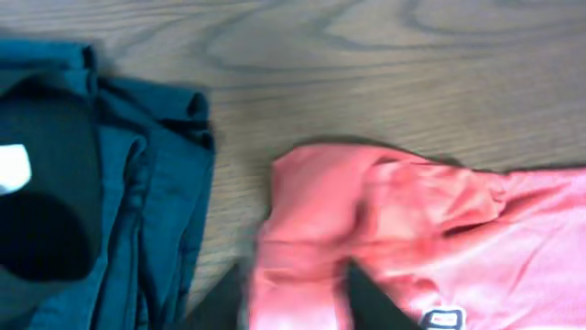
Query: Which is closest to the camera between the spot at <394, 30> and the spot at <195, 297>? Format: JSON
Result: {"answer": "spot at <195, 297>"}
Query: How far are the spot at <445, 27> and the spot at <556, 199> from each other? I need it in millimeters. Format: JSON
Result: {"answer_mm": 187}
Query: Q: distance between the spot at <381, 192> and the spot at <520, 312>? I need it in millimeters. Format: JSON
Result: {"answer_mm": 159}
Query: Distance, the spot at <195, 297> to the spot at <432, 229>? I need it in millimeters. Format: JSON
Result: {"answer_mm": 206}
